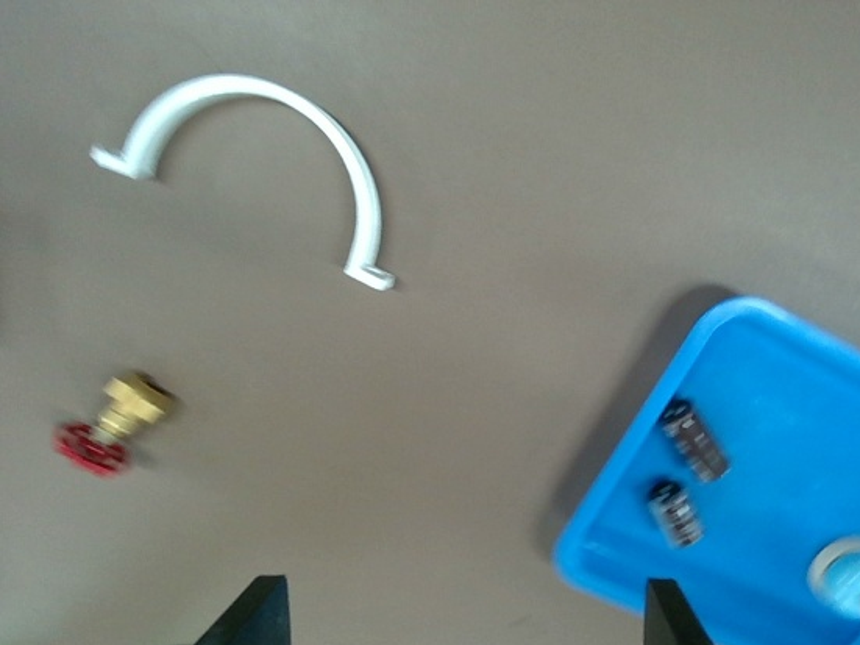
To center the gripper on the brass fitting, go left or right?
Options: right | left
left
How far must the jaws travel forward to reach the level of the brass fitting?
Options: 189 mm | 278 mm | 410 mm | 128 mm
278 mm
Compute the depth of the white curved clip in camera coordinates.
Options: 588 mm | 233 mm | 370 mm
370 mm
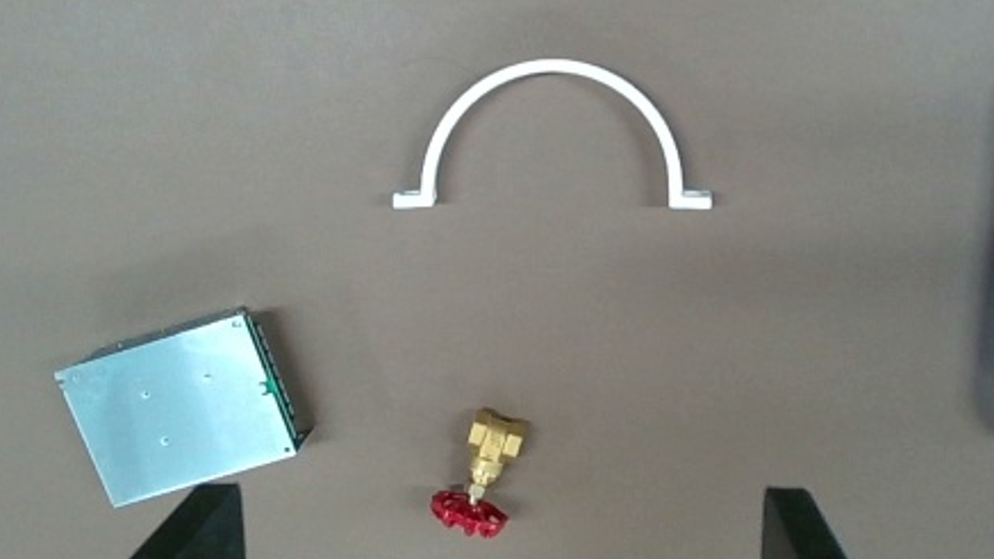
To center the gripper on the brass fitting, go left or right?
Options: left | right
left
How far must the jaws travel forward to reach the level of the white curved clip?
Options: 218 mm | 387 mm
387 mm
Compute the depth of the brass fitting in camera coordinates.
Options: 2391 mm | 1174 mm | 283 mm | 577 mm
577 mm
